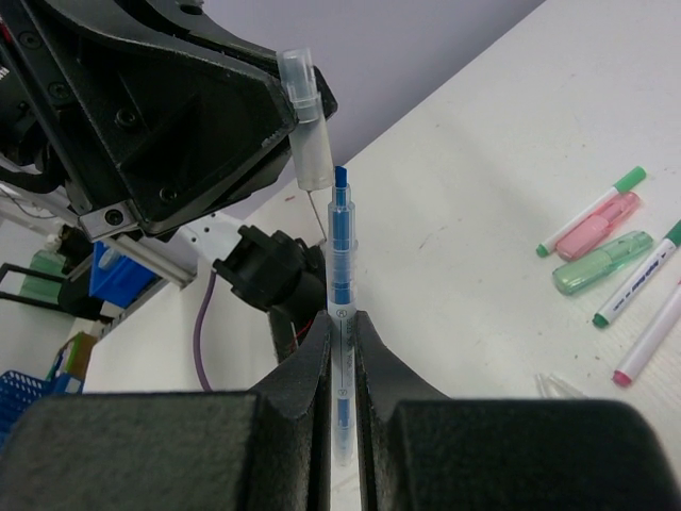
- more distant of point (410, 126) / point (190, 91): point (410, 126)
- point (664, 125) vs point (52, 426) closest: point (52, 426)
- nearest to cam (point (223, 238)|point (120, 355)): point (223, 238)
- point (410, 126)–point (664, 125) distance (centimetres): 34.1
